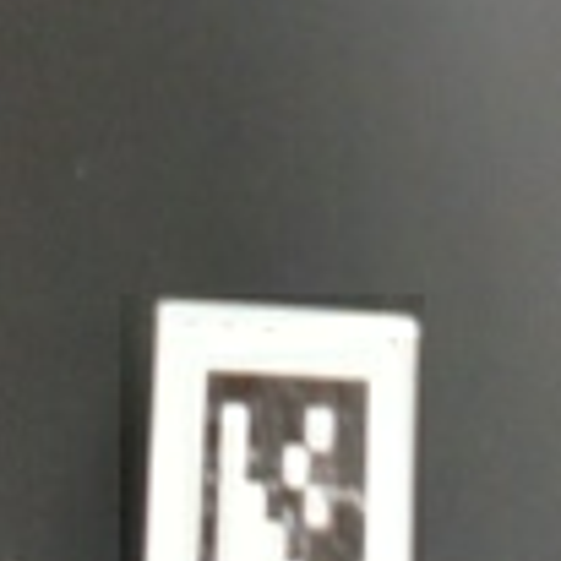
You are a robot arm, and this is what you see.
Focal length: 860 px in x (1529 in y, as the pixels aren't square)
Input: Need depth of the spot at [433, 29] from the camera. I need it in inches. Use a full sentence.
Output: The distance between the lens and the spot at [433, 29] is 5.3 inches.
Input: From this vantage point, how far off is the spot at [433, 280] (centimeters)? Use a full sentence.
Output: The distance from the camera to the spot at [433, 280] is 13.2 centimeters.
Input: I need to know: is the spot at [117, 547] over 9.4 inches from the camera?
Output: No.
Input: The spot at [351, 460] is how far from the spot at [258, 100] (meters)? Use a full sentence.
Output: The distance of the spot at [258, 100] from the spot at [351, 460] is about 0.042 meters.
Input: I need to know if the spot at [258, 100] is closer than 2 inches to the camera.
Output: No.
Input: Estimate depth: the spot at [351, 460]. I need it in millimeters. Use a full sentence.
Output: Seen from the camera, the spot at [351, 460] lies at a depth of 102 millimeters.
